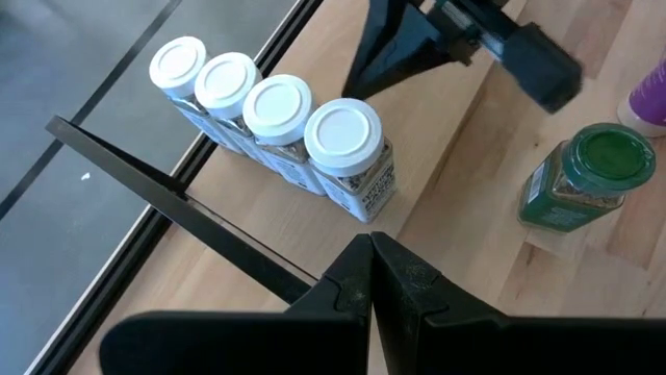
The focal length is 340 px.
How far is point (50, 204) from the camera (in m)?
1.48
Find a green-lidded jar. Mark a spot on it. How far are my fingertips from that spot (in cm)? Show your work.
Where the fingertips would meet: pixel (366, 249), depth ≈ 11.0 cm
Green-lidded jar: pixel (599, 165), depth ≈ 19.8 cm
Forward = object depth − fingertip depth = 19.8 − 11.0 = 8.8 cm
Right of the fingertips ≈ 14.7 cm
Down from the fingertips ≈ -3.4 cm
Distance = √(forward² + right² + down²) = √(8.8² + 14.7² + (-3.4)²) = 17.5 cm
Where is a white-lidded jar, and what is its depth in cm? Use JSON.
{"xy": [278, 105], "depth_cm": 20.2}
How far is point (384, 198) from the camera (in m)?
0.26
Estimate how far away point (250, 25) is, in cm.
159.6
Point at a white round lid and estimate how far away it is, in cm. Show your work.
Position in the image: (343, 129)
Edge pixels: (305, 144), (382, 131)
Size in pixels = √((382 − 305)² + (144 − 131)²) = 78 px
Actual size ≈ 4.3 cm
Depth = focal length × actual size / size in pixels = 340 × 4.3 / 78 = 18.7 cm
